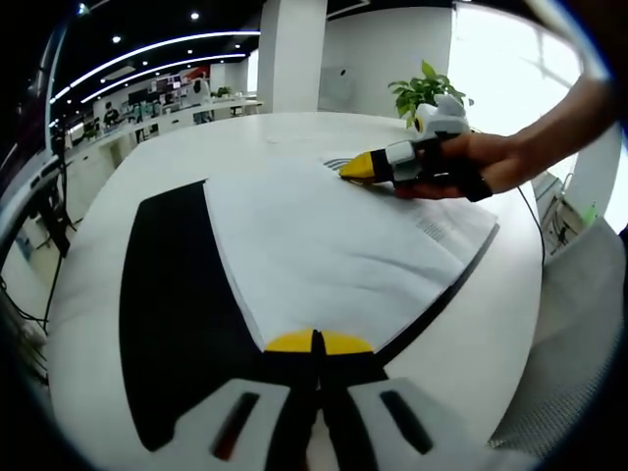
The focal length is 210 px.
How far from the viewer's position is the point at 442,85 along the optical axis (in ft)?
1.957

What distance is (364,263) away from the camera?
16.5cm

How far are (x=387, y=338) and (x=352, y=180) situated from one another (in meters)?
0.200

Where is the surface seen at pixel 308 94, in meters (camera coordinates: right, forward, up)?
(-0.108, 2.468, 2.024)

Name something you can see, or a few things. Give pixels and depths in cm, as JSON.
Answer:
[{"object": "black cover", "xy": [162, 285], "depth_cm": 13.4}, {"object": "blank page", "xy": [324, 246], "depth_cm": 17.9}]

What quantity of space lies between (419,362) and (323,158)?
32.9cm

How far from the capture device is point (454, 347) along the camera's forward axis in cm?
11.0

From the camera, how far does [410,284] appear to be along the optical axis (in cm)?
15.0

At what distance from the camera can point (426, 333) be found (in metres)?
0.122

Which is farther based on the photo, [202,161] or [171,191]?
[202,161]

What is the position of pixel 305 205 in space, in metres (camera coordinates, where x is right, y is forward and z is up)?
(-0.012, 0.228, 0.034)

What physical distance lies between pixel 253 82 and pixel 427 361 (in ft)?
22.463

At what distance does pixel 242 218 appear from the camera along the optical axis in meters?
0.207

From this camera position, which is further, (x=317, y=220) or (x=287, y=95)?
(x=287, y=95)

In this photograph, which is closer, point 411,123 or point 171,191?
point 171,191

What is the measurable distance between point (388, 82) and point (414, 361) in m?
3.041

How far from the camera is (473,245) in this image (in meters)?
0.187

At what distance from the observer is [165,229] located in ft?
0.617
